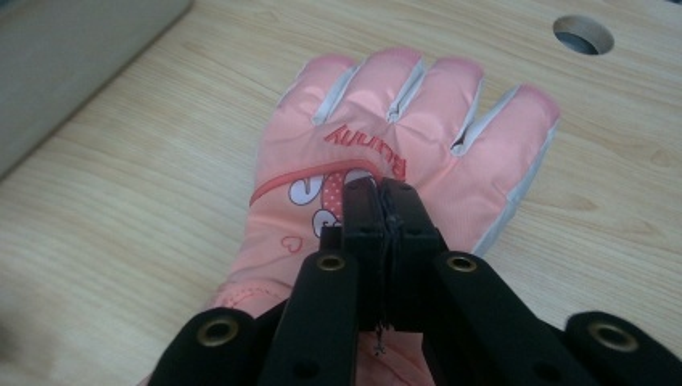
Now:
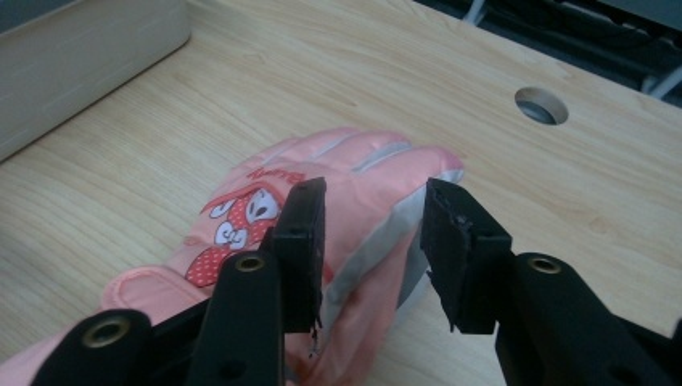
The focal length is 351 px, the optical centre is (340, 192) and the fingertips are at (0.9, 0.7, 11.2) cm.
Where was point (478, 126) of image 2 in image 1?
[518, 65]
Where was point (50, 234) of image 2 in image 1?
[91, 228]
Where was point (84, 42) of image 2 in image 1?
[86, 15]
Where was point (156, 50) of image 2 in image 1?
[161, 18]
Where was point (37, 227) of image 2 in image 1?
[75, 222]
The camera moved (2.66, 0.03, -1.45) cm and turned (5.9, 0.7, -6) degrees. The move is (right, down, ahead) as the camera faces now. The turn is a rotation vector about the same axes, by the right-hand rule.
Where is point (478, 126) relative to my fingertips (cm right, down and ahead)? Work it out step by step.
In image 1: (518, 65)
Lens distortion: small
Without the rotation = (518, 65) rotated by (-5.9, -0.7, 6) degrees = (518, 123)
Parallax in x = 518 - 478 = 40 px
Pixels from centre = 518 - 340 = 178 px
Depth = (focal length · move right - pixels from centre · move ahead) / parallax = (351 · 2.66 - 178 · (-1.45)) / 40 = (933.66 - (-258.1)) / 40 = 1191.76 / 40 = 29.8 cm
Right of the camera = (x - centre x) · depth / focal length = (478 - 340) · 29.8 / 351 = 11.7 cm
Down from the camera = (y - centre y) · depth / focal length = (126 - 192) · 29.8 / 351 = -5.6 cm
From the fingertips = (right, down, depth) - fingertips = (11.7, -5.6, 29.8) - (0.9, 0.7, 11.2) = (10.8, -6.3, 18.6) cm
Between the fingers? no
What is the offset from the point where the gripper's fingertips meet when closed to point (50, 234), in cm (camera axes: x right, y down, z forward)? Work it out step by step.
In image 1: (91, 228)
Lens distortion: small
Without the rotation = (91, 228) rotated by (-5.9, -0.7, 6) degrees = (77, 238)
Parallax in x = 77 - 50 = 27 px
Pixels from centre = 77 - 340 = -263 px
Depth = (focal length · move right - pixels from centre · move ahead) / parallax = (351 · 2.66 - (-263) · (-1.45)) / 27 = (933.66 - 381.35) / 27 = 552.31 / 27 = 20.5 cm
Right of the camera ≈ -17.1 cm
Down from the camera ≈ 2.5 cm
From the fingertips = (right, down, depth) - fingertips = (-17.1, 2.5, 20.5) - (0.9, 0.7, 11.2) = (-18.0, 1.8, 9.3) cm
Between the fingers? no
